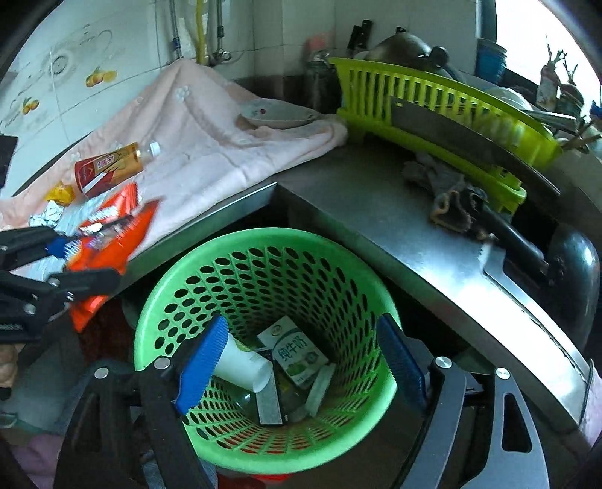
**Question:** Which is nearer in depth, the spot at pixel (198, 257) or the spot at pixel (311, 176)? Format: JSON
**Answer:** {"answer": "spot at pixel (198, 257)"}

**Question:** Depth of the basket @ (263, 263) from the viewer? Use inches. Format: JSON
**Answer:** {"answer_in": 12.3}

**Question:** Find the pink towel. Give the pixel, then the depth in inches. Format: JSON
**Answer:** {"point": [196, 124], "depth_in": 16.8}

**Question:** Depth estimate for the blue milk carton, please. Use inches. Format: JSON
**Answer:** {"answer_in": null}

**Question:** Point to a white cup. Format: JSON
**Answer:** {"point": [245, 367]}

